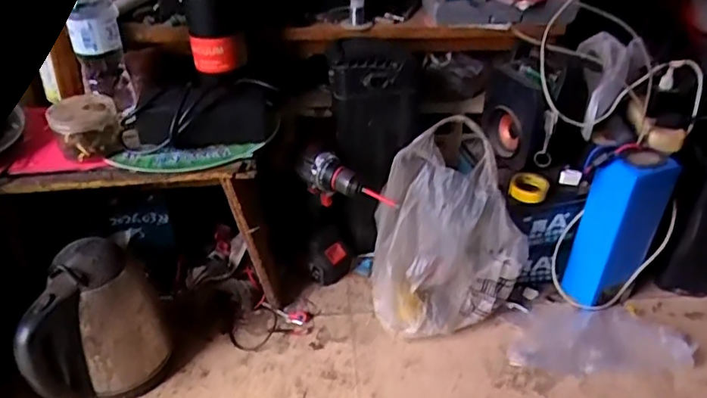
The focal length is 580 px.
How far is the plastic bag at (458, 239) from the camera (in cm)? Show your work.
Edge pixels: (447, 117), (445, 335)
True span ≈ 32.2 cm
Apparent span = √((447 − 445)² + (335 − 117)²) = 218 px
Distance from the camera = focal length × true span / apparent span = 580 × 32.2 / 218 = 85.7 cm
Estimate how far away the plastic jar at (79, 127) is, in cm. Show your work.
Edge pixels: (46, 120), (120, 120)
True span ≈ 10.2 cm
Apparent span = 120 − 46 = 74 px
Distance from the camera = focal length × true span / apparent span = 580 × 10.2 / 74 = 79.9 cm
